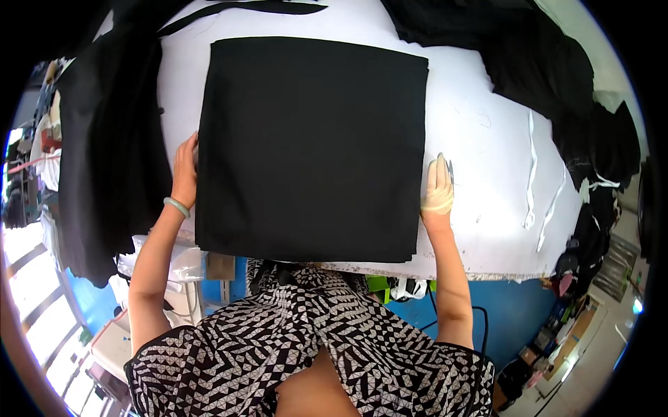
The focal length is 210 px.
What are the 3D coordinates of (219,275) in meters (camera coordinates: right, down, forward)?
(-0.768, 0.454, 1.324)

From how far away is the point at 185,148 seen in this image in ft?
1.123

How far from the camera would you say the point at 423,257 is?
1.796 feet

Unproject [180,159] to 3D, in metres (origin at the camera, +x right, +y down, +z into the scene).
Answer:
(-0.298, -0.104, 0.347)

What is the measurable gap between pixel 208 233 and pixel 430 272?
23.42 inches

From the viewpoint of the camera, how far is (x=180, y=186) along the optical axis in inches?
13.90

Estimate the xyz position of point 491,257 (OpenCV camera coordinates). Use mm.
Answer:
(587, 167, 591)

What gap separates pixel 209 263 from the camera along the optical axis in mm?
1240

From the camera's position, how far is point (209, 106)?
0.351 meters

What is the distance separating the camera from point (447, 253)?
1.270 feet

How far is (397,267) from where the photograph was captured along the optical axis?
0.547 m

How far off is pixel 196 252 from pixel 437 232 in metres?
0.650

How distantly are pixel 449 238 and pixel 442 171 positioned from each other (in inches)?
5.71

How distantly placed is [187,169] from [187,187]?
0.036 metres

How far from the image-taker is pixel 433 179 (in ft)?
1.326

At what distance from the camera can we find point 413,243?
457mm
